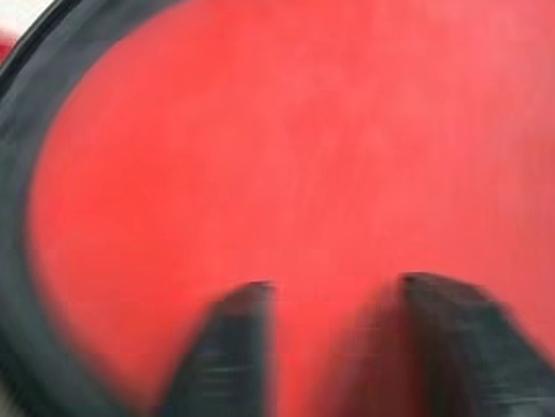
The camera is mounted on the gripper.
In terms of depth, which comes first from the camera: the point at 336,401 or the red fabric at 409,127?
point at 336,401
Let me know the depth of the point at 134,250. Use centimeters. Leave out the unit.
11.2
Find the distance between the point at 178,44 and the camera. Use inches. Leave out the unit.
5.8
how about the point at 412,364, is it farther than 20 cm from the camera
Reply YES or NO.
NO.
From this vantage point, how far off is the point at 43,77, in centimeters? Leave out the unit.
14.1
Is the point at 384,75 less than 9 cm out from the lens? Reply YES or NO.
NO.
